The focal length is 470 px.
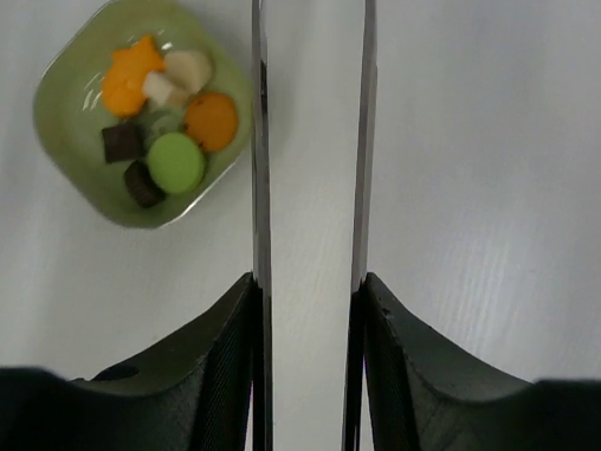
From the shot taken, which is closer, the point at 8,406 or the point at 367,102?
the point at 8,406

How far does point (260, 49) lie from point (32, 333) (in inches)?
11.38

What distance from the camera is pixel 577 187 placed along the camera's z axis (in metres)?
0.315

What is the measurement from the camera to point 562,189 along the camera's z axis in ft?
1.039

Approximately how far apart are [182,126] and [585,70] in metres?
0.289

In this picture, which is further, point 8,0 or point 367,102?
point 8,0

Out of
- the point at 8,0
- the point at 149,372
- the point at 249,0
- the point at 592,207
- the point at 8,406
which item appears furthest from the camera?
the point at 8,0

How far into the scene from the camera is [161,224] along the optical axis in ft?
1.061

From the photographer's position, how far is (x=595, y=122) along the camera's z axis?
1.018 feet

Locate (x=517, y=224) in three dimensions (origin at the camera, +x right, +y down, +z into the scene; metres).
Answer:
(0.155, -0.001, 0.323)

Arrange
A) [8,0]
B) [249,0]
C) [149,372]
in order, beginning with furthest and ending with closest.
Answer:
[8,0]
[249,0]
[149,372]

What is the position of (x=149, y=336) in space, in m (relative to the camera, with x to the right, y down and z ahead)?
(-0.118, 0.087, 0.368)

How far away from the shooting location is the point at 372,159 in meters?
0.334

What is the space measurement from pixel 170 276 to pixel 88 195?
0.084 meters

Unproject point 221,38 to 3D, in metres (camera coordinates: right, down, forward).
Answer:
(-0.058, -0.139, 0.343)

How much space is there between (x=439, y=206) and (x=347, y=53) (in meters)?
0.129

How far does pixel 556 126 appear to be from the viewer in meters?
0.314

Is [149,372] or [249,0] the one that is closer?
[149,372]

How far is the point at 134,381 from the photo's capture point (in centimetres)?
6.9

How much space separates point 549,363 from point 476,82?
209 mm

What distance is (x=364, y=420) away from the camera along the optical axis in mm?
349

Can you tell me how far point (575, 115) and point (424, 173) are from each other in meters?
0.112

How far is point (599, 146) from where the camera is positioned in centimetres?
31.1
